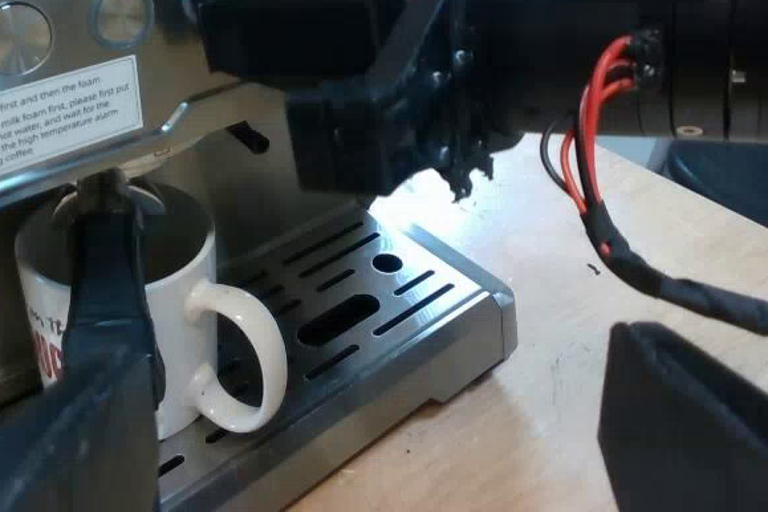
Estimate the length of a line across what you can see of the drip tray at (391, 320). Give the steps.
Actual span ~ 12.8 cm
Edges: (247, 263), (366, 445)
Span in pixels = sqrt((366 - 247)**2 + (445 - 263)**2) = 217 px
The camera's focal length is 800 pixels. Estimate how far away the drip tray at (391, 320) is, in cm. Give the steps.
Depth = focal length * actual span / span in pixels = 800 * 12.8 / 217 = 47.2 cm
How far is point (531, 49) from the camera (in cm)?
17.6
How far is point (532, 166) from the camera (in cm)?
70.7
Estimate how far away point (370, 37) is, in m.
0.194
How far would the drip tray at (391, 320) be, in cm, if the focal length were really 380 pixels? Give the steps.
Depth = focal length * actual span / span in pixels = 380 * 12.8 / 217 = 22.4 cm
